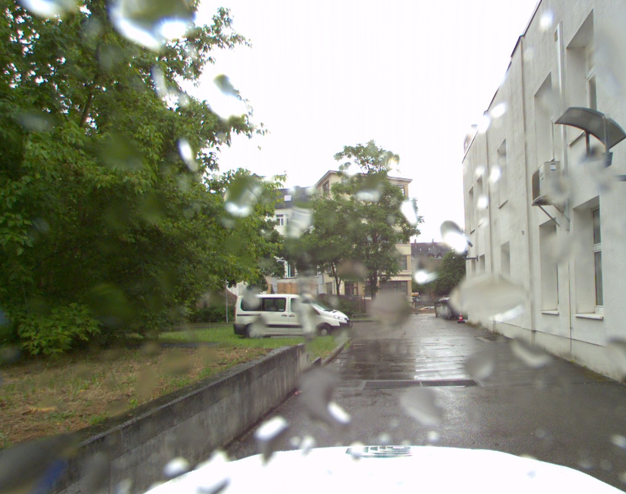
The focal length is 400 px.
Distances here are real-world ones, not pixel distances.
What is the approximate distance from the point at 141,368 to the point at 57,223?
2.11m

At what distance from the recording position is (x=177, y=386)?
3.95 metres

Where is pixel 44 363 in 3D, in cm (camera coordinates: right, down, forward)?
(-366, 164, 600)

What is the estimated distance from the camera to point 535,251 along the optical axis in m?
10.1

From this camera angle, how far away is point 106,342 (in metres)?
8.16

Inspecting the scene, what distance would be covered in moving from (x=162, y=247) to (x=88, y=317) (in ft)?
6.74

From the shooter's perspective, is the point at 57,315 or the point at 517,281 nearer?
the point at 57,315

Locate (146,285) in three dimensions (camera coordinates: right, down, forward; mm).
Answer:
(-2703, 673, 7083)

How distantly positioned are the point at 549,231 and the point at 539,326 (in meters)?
2.52

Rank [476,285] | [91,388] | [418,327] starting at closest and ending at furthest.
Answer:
[91,388] < [476,285] < [418,327]

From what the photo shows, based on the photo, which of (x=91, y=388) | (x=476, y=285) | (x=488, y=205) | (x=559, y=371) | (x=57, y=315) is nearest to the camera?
(x=91, y=388)

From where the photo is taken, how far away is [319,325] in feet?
53.2

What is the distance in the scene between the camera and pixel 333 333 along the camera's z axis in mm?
14880

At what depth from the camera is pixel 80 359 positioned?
632 centimetres

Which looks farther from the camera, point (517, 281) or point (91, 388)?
point (517, 281)

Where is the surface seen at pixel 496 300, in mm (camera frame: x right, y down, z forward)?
(7091, 2008, 14325)

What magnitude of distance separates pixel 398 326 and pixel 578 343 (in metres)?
12.8

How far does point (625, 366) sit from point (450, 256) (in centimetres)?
6797

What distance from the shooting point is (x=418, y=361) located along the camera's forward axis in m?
9.42

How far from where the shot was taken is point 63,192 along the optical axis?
5.87 m

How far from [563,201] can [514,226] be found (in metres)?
3.86

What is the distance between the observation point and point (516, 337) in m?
11.8
